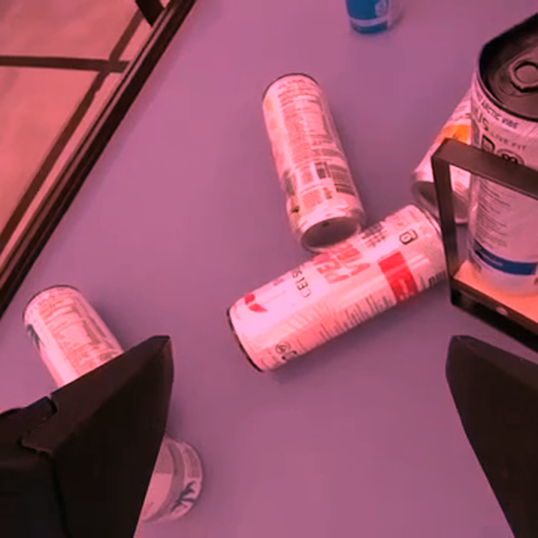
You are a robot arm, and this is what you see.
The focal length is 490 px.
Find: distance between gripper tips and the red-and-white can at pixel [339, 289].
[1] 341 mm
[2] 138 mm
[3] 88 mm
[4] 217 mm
4
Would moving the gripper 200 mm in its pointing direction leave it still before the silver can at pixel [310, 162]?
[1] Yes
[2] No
1
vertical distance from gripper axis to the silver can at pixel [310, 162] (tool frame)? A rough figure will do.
7 mm up
